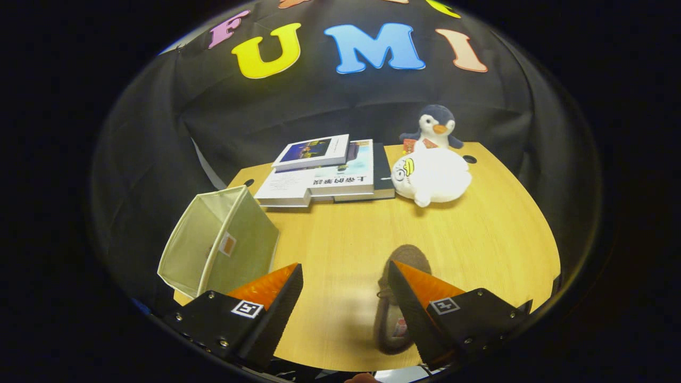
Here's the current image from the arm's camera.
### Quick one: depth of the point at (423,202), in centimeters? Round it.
Approx. 35 centimeters

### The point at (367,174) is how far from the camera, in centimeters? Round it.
Approx. 42 centimeters

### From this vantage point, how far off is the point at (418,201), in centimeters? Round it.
Approx. 35 centimeters

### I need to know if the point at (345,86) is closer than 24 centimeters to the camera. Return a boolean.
False

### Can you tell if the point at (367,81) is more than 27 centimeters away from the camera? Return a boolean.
True

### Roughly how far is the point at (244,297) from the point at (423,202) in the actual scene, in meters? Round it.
Approx. 0.36 meters

